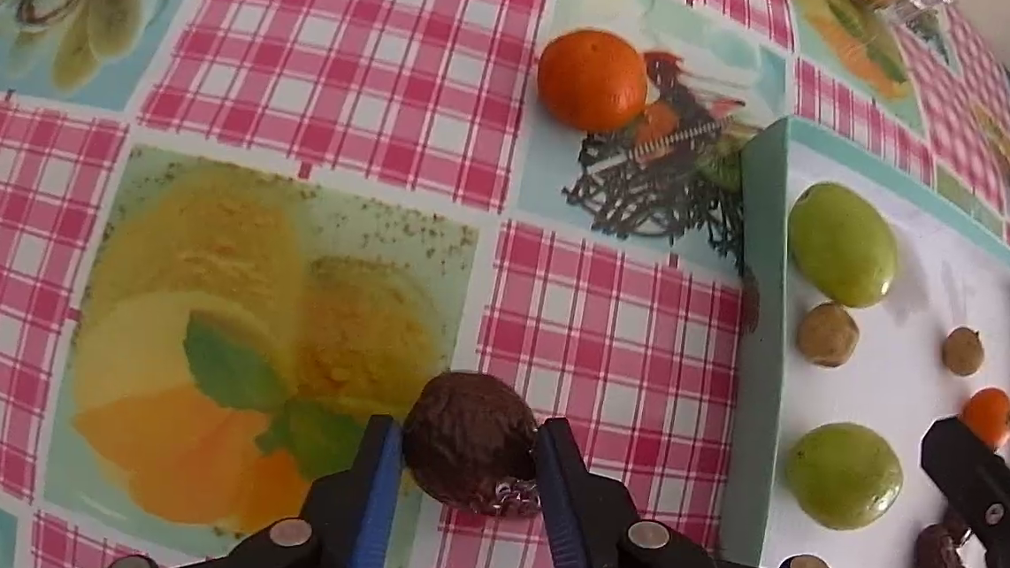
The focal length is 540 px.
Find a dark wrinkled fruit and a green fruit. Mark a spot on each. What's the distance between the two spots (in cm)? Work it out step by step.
Dark wrinkled fruit: pixel (470, 433), depth ~ 12.1 cm
Green fruit: pixel (838, 237), depth ~ 15.8 cm
Gap across the image ~ 14.1 cm
Depth gap = 15.8 - 12.1 = 3.7 cm
Straight-line distance = sqrt(gap across the image**2 + depth gap**2) = sqrt(14.1**2 + 3.7**2) = 14.6 cm
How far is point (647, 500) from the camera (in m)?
0.16
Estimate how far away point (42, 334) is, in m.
0.13
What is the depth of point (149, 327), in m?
0.14
